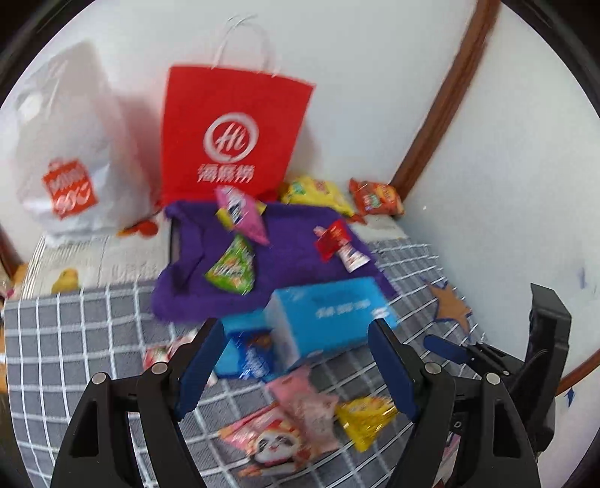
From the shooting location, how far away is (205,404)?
198 mm

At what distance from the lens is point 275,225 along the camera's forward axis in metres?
0.437

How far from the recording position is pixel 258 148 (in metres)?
0.350

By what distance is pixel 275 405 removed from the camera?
213 millimetres

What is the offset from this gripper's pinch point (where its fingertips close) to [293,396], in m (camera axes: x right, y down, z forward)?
(-0.001, 0.108, 0.082)

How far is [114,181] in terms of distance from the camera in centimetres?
24.4

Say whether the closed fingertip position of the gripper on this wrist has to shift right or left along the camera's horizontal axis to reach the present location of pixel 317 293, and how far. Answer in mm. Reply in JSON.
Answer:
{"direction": "right", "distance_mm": 27}

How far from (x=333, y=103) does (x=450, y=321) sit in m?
0.539

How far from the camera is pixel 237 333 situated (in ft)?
0.865

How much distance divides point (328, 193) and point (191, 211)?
31.7 centimetres

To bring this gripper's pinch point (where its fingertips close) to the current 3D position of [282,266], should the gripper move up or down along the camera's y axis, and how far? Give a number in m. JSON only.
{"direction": "up", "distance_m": 0.025}

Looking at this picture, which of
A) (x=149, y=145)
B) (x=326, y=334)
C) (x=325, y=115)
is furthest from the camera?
(x=325, y=115)

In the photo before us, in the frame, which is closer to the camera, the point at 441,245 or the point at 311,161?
the point at 311,161

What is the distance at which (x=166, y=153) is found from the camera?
0.289m

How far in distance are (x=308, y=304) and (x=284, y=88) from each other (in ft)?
1.033

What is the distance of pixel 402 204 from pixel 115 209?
805 millimetres

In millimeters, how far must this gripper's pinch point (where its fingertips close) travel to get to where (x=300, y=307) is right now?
128

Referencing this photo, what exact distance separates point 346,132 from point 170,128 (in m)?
0.412

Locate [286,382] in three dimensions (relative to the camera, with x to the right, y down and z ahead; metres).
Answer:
(-0.009, 0.132, 0.226)

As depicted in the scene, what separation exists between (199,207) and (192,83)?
0.212m

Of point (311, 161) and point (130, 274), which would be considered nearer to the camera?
point (130, 274)

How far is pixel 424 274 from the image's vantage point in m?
0.484

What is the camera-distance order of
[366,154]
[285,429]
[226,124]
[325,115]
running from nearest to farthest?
1. [285,429]
2. [226,124]
3. [325,115]
4. [366,154]

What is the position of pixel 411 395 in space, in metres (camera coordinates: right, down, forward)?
(0.040, 0.046, 0.061)

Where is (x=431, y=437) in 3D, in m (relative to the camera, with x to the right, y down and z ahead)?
(0.036, 0.047, 0.040)

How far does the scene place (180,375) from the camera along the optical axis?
0.066 metres

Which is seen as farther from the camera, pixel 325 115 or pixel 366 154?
pixel 366 154
